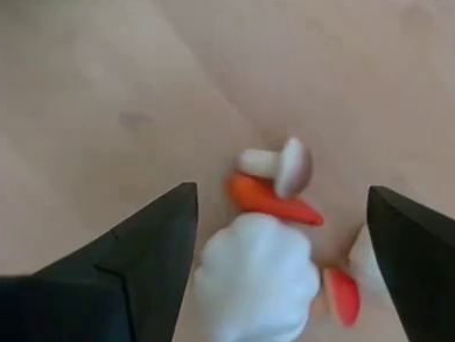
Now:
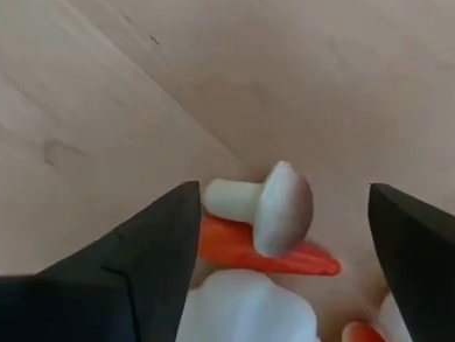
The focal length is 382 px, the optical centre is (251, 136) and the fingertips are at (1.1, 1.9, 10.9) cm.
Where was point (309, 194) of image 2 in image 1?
[309, 157]
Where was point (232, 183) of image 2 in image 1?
[259, 151]
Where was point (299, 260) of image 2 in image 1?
[299, 211]
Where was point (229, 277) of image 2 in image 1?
[252, 218]
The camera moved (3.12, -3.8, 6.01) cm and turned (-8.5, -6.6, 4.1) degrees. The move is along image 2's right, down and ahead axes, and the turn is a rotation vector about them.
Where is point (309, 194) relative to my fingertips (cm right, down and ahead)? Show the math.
Same point in image 1: (309, 157)
Lens distortion: small
Without the rotation = (309, 157) rotated by (8.5, 6.6, -4.1) degrees = (355, 94)
Shift in y = 94 - 194 = -100 px
Pixels from centre = 94 - 136 = -42 px
Depth = (focal length · move down - pixels from centre · move ahead) / shift = (382 · (-3.8) - (-42) · 6.01) / (-100) = (-1451.6 - (-252.42)) / (-100) = -1199.18 / (-100) = 12.0 cm
Right of the camera = (x - centre x) · depth / focal length = (309 - 251) · 12.0 / 382 = 1.8 cm
Down from the camera = (y - centre y) · depth / focal length = (194 - 136) · 12.0 / 382 = 1.8 cm
Offset = (right, down, depth) - fingertips = (1.8, 1.8, 12.0) - (1.1, 1.9, 10.9) = (0.7, -0.1, 1.1) cm
Is that point where the fingertips would close? maybe
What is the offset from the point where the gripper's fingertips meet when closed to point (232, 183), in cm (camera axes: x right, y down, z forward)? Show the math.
Same point in image 1: (259, 151)
Lens distortion: small
Without the rotation = (259, 151) rotated by (8.5, 6.6, -4.1) degrees = (303, 92)
Shift in y = 92 - 183 = -91 px
Pixels from centre = 92 - 136 = -44 px
Depth = (focal length · move down - pixels from centre · move ahead) / shift = (382 · (-3.8) - (-44) · 6.01) / (-91) = (-1451.6 - (-264.44)) / (-91) = -1187.16 / (-91) = 13.0 cm
Right of the camera = (x - centre x) · depth / focal length = (232 - 251) · 13.0 / 382 = -0.6 cm
Down from the camera = (y - centre y) · depth / focal length = (183 - 136) · 13.0 / 382 = 1.6 cm
Offset = (right, down, depth) - fingertips = (-0.6, 1.6, 13.0) - (1.1, 1.9, 10.9) = (-1.7, -0.3, 2.1) cm
Is that point where the fingertips would close? no
